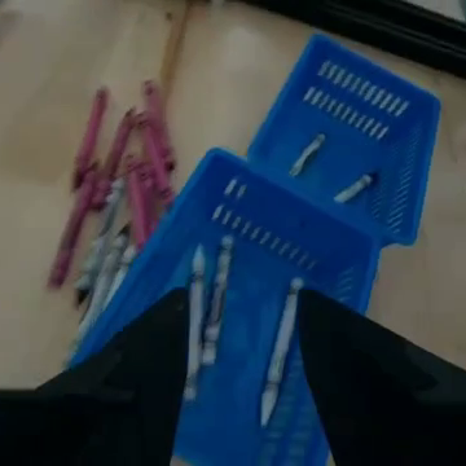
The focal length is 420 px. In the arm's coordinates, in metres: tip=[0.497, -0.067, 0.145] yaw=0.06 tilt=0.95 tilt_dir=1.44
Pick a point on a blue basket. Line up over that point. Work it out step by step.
Blue basket: pixel (344, 99)
Spot straight below the gripper: (161, 410)
Offset right in the picture: about 0.132 m
Offset up in the picture: about 0.240 m
Picture right, in the arm's axes = (cos(yaw), sin(yaw)) = (cos(0.06), sin(0.06)) = (0.998, 0.060)
Picture up, in the arm's axes = (-sin(yaw), cos(yaw)) = (-0.060, 0.998)
Move = offset right * picture right + offset up * picture up = 0.132 * (0.998, 0.060) + 0.240 * (-0.060, 0.998) = (0.117, 0.247) m
New position = tip + move = (0.497, -0.067) + (0.117, 0.247) = (0.614, 0.180) m
Length of the move = sqrt(0.117^2 + 0.247^2) = 0.273 m
Lined up before moving (within 0.02 m)? 0.273 >= 0.02, so no
